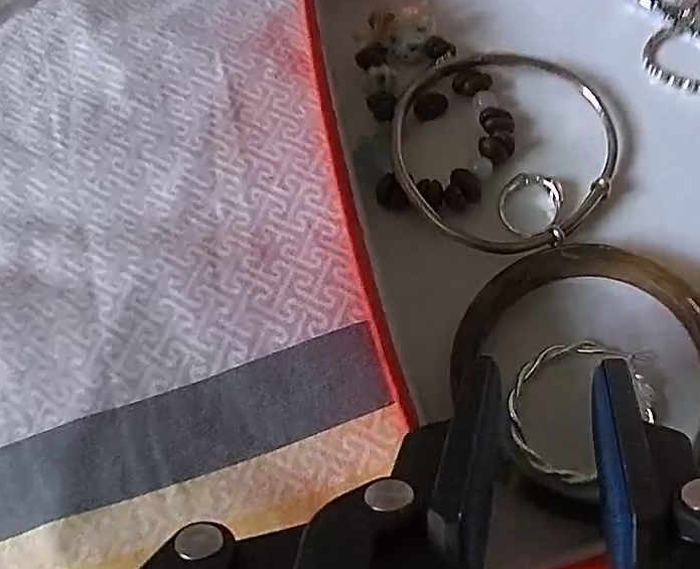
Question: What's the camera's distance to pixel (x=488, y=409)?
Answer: 104 mm.

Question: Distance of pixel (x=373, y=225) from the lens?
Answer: 176 mm.

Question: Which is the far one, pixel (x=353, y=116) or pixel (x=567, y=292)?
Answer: Pixel (x=353, y=116).

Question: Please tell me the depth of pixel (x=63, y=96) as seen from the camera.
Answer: 211 mm.

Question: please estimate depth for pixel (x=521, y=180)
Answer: 176 mm.

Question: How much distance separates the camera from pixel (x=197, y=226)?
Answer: 182 mm.

